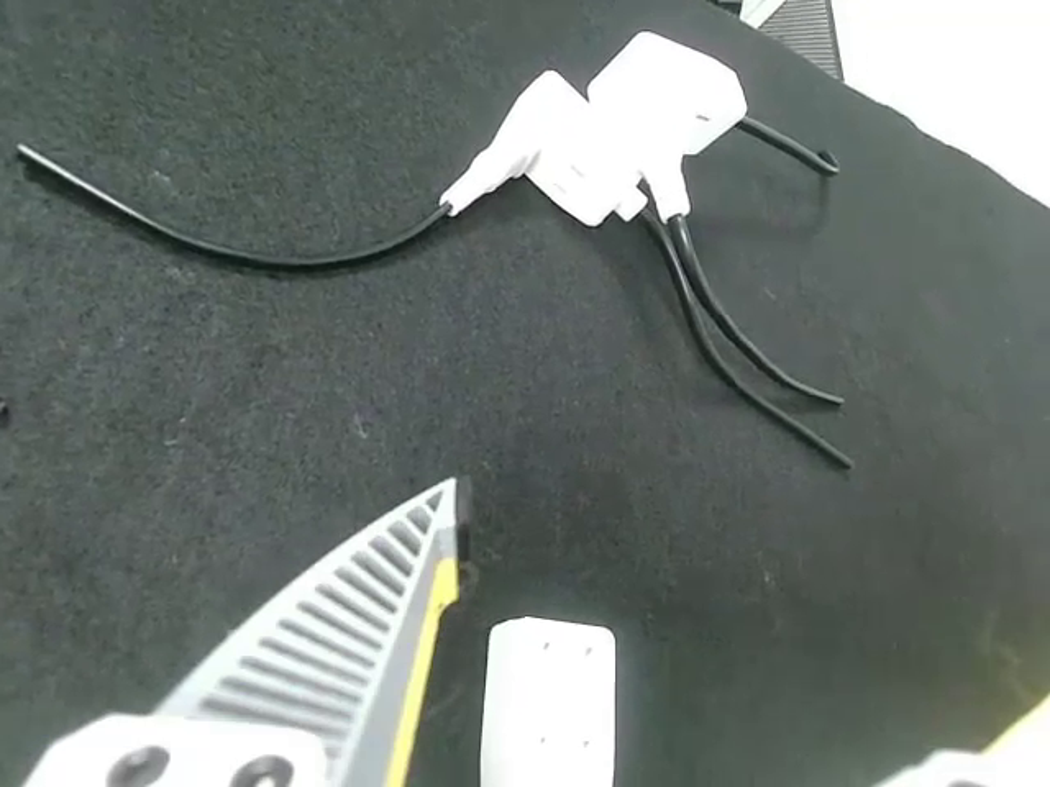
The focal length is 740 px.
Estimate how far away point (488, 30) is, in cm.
29.3
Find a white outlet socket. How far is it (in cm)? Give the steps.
Location: (550, 710)
Edges: (484, 701), (614, 701)
Apparent size = 614 − 484 = 130 px
True size ≈ 3.3 cm
Depth = focal length × true size ÷ apparent size = 740 × 3.3 ÷ 130 = 18.8 cm
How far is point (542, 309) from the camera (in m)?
0.253
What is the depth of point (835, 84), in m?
0.393
